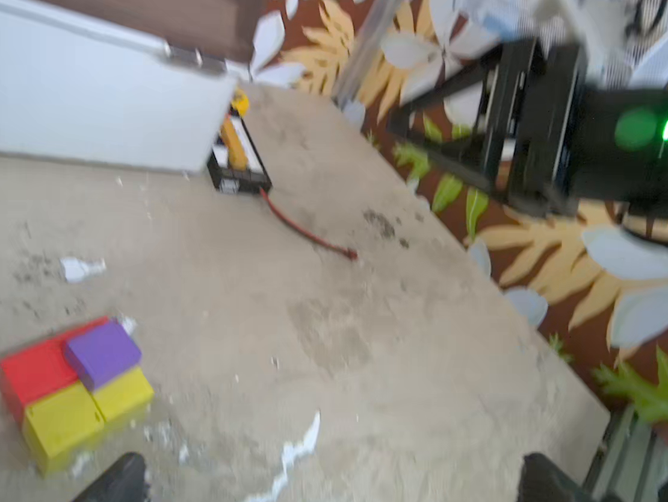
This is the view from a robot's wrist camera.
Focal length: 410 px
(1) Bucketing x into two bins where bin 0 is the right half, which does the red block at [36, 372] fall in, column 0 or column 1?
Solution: Column 1
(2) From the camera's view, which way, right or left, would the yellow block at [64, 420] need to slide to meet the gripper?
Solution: Right
